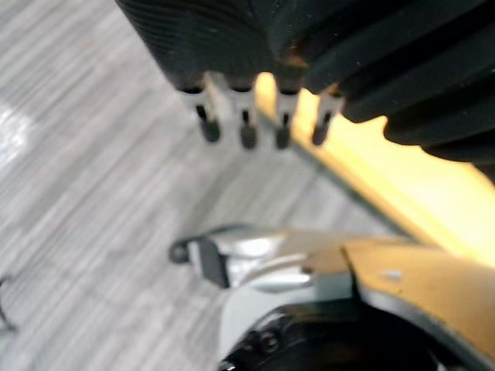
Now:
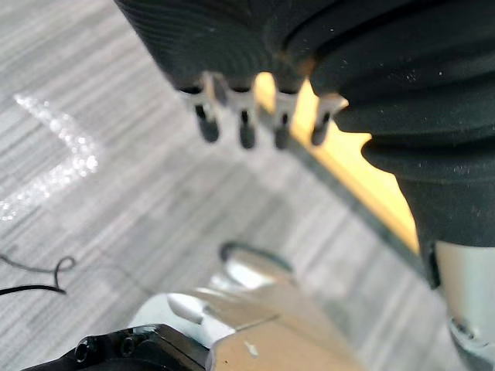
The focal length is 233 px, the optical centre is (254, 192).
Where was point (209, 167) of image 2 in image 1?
[144, 131]
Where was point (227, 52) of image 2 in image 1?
on the gripper
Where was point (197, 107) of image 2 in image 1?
on the gripper
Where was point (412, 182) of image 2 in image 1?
on the gripper
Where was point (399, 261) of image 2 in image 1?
[359, 210]
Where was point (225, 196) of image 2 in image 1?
[166, 163]
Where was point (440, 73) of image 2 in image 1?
on the gripper
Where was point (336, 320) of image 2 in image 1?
hidden
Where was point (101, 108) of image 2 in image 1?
[7, 76]
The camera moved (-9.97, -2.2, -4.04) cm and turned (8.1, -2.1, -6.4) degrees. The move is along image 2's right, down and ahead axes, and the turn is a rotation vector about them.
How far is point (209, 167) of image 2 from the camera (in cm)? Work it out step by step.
Match in image 1: (144, 131)
Lens distortion: small
Corrected for the turn = (144, 131) rotated by (-8.1, 2.1, 6.4) degrees = (163, 155)
Parallax in x = 163 - 209 = -46 px
Pixels from centre = 163 - 254 = -91 px
Depth = (focal length * move right - pixels from centre * move ahead) / parallax = (233 * (-9.97) - (-91) * (-4.04)) / (-46) = (-2323.01 - 367.64) / (-46) = -2690.65 / (-46) = 58.5 cm
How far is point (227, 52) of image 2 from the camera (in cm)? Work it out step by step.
Match in image 1: it moves with the camera, so can't triangulate
Estimated depth ≈ 7.5 cm
